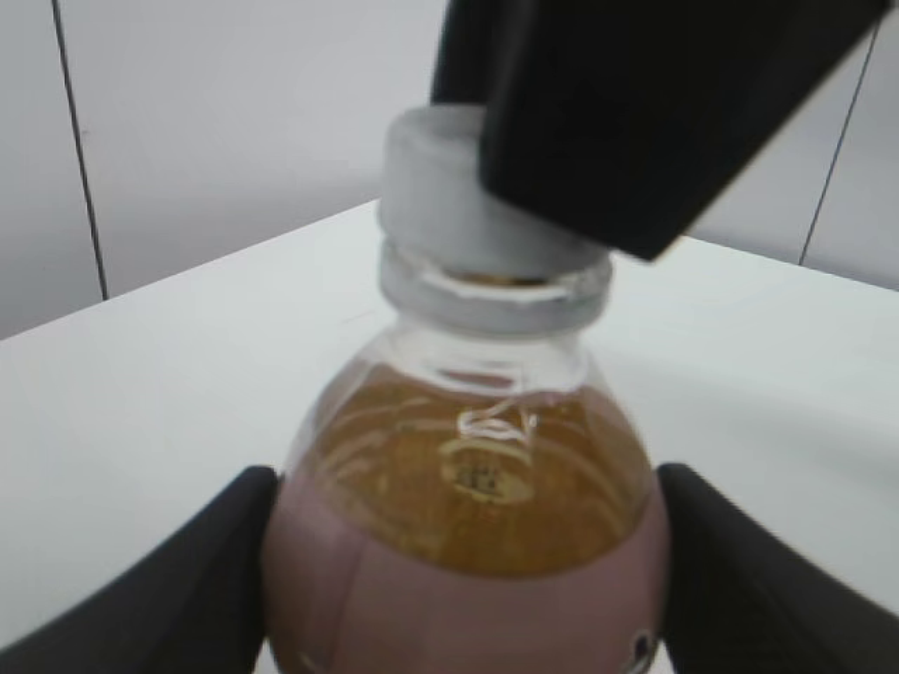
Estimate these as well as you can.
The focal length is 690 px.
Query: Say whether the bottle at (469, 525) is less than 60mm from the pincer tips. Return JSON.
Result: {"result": true}
